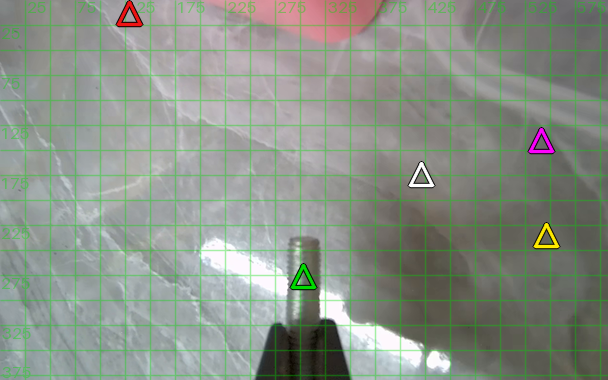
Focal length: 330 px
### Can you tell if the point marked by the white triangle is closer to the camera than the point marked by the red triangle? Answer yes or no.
yes

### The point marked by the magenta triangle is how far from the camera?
108 millimetres

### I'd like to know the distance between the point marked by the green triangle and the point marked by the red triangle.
158 millimetres

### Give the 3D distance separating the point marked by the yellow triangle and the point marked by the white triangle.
42 millimetres

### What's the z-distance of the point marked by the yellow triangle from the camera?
111 millimetres

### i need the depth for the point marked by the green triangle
97 millimetres

